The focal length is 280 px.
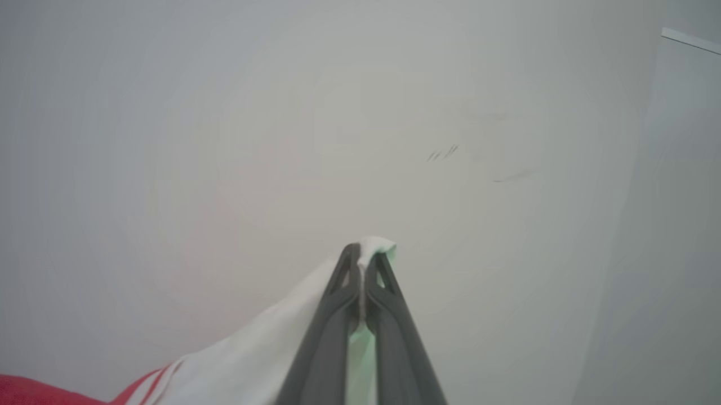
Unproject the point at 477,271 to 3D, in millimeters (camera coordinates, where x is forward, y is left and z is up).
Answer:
(353, -148, -89)

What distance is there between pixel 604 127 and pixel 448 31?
24.8 cm

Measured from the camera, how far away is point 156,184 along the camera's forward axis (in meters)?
0.345

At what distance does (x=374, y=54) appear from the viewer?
0.367 m

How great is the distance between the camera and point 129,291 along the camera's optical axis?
336 millimetres

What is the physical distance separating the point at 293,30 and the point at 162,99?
0.631 feet

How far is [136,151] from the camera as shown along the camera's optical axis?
1.146ft

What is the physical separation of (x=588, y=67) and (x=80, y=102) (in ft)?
2.273

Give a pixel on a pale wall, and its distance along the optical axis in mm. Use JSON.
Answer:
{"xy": [281, 113], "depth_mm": 356}

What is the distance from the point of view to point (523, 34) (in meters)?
0.368

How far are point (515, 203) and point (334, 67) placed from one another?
0.299m

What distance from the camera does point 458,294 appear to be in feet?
1.135

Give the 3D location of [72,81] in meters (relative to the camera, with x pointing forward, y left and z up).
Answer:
(0.365, 0.395, 0.165)

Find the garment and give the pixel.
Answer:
[253, 365]

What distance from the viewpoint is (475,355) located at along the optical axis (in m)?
0.329

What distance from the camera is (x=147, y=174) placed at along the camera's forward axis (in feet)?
1.135
